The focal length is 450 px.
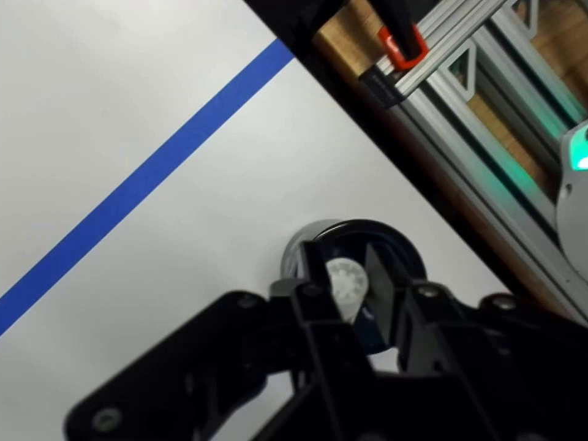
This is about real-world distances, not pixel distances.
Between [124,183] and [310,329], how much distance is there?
334 mm

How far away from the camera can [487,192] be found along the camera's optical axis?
39.3 centimetres

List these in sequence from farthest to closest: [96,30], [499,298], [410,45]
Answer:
1. [96,30]
2. [410,45]
3. [499,298]

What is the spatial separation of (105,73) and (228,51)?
0.111 meters

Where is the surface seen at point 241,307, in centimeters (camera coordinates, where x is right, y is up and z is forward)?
(-1.4, -2.3, 11.6)

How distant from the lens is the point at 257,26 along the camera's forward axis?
40.7cm

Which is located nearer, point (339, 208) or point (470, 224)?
point (339, 208)

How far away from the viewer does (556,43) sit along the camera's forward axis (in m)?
0.438

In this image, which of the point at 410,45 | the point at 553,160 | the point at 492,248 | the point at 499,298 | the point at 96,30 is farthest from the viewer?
the point at 492,248

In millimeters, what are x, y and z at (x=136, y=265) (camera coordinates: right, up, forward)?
(-143, -41, 397)

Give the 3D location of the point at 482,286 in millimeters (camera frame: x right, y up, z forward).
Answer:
(185, -65, 457)

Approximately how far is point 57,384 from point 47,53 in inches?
11.54

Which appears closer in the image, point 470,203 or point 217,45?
point 217,45

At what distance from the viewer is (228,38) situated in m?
0.403

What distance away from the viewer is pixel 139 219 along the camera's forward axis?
395 mm

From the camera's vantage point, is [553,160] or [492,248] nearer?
[553,160]

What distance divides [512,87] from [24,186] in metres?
0.425

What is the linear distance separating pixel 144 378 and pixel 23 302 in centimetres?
36.0

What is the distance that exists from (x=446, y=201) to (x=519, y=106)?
0.105 metres

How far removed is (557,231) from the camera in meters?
0.404

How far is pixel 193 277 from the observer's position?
1.333ft

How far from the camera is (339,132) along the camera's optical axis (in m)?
0.426

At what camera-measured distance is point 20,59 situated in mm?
371
